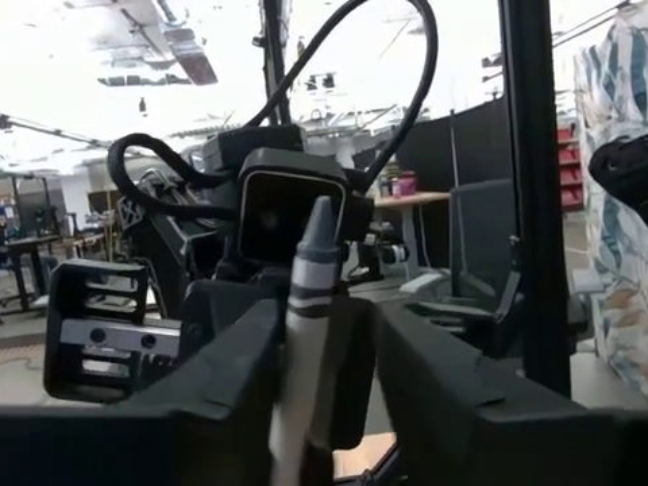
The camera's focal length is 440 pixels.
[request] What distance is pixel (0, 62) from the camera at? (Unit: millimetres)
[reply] 4089 mm from the camera.
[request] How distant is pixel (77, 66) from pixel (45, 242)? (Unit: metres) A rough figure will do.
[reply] Roughly 1.98 m.
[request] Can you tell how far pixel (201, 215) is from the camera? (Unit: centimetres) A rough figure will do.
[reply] Estimated at 21 cm.
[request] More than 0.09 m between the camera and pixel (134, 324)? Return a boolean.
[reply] True
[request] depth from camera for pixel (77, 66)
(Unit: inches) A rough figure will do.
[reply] About 176 in from the camera.
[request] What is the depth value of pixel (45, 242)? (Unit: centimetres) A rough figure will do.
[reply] Maybe 477 cm.
